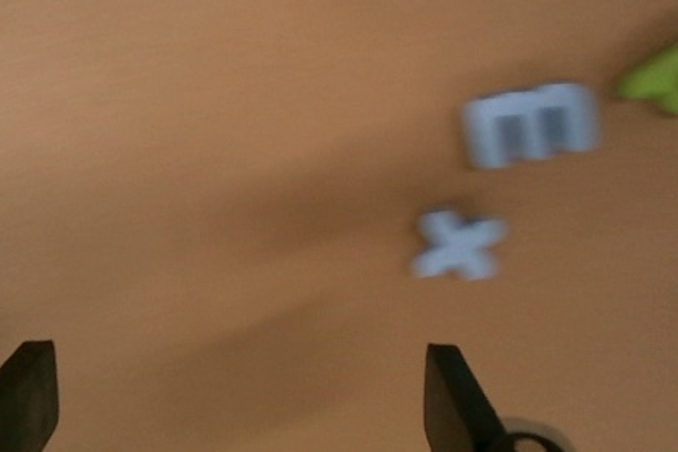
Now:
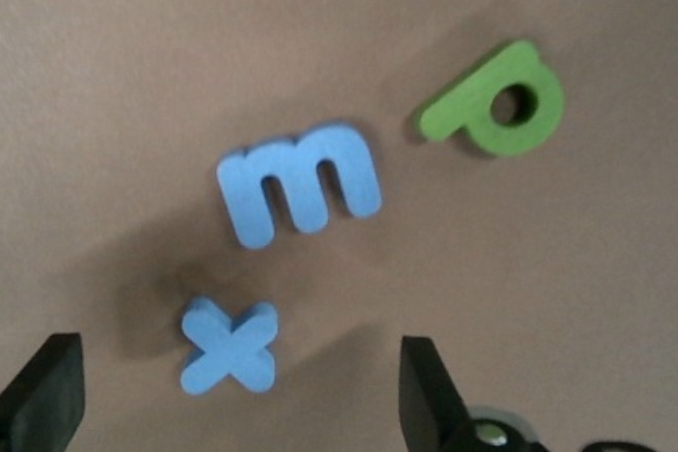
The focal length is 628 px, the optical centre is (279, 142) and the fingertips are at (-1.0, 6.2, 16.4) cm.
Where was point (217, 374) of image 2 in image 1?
[443, 265]
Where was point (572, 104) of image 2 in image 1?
out of view
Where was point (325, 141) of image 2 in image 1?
[551, 94]
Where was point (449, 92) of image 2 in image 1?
[645, 66]
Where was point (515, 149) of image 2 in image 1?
out of view
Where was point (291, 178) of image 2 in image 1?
[525, 118]
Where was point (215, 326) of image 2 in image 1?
[447, 226]
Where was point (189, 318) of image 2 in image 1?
[424, 219]
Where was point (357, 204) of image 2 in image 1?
[576, 141]
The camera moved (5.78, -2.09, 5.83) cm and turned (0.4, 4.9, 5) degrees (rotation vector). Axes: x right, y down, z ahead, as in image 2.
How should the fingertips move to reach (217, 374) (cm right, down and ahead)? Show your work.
Same point in image 1: (443, 265)
Lens distortion: small
With the camera's turn undone = (443, 265) rotated by (-0.4, -4.9, -5) degrees = (397, 255)
Parallax in x = 397 - 217 = 180 px
Pixels from centre = 397 - 279 = 118 px
Depth = (focal length · move right - pixels from centre · move ahead) / parallax = (628 · 5.78 - 118 · 5.83) / 180 = (3629.84 - 687.94) / 180 = 2941.9 / 180 = 16.3 cm
Right of the camera = (x - centre x) · depth / focal length = (217 - 279) · 16.3 / 628 = -1.6 cm
Down from the camera = (y - centre y) · depth / focal length = (374 - 142) · 16.3 / 628 = 6.0 cm
From the fingertips = (right, down, depth) - fingertips = (-1.6, 6.0, 16.3) - (-1.0, 6.2, 16.4) = (-0.6, -0.2, -0.1) cm
Would the fingertips close on that exact spot? yes
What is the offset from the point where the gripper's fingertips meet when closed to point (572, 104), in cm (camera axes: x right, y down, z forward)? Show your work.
Same point in image 1: out of view, so can't triangulate
Estimated depth ≈ 15.5 cm
Right of the camera = (x - centre x) · depth / focal length = (572 - 279) · 15.5 / 628 = 7.2 cm
Down from the camera = (y - centre y) · depth / focal length = (104 - 142) · 15.5 / 628 = -0.9 cm
From the fingertips = (right, down, depth) - fingertips = (7.2, -0.9, 15.5) - (-1.0, 6.2, 16.4) = (8.2, -7.1, -0.9) cm
Would the fingertips close on that exact spot? no
